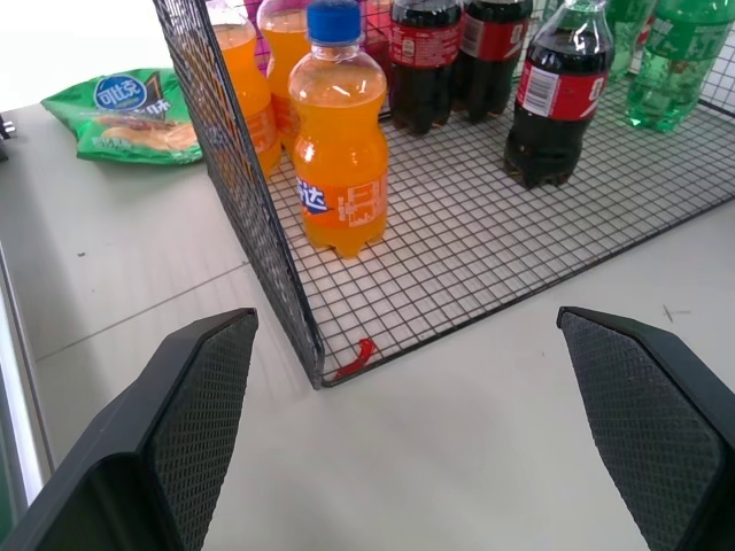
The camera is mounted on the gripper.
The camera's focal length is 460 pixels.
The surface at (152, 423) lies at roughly 6 cm from the camera.
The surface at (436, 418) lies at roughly 23 cm from the camera.
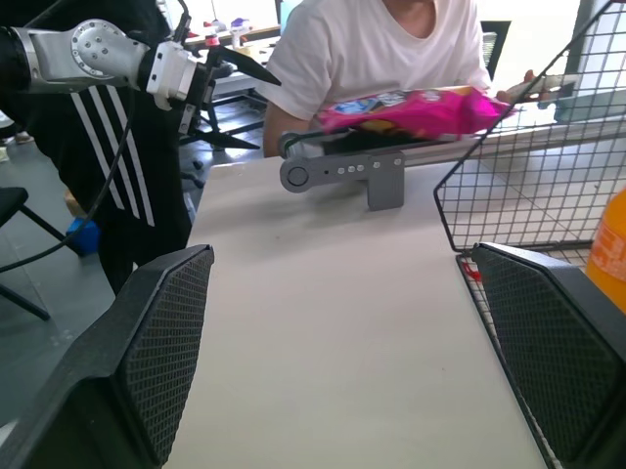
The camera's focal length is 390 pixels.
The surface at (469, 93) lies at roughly 41 cm from the camera.
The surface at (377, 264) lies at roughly 36 cm from the camera.
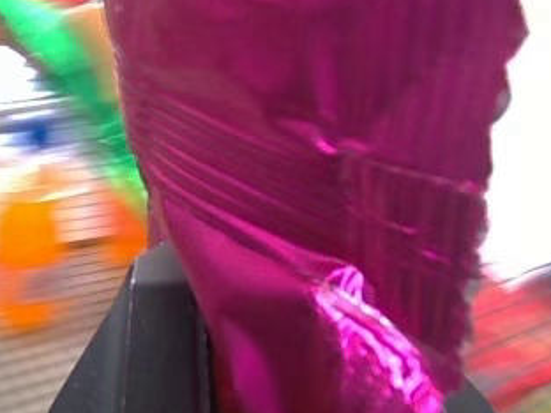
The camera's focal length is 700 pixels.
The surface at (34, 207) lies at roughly 43 cm from the camera.
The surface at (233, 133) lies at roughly 7 cm from the camera.
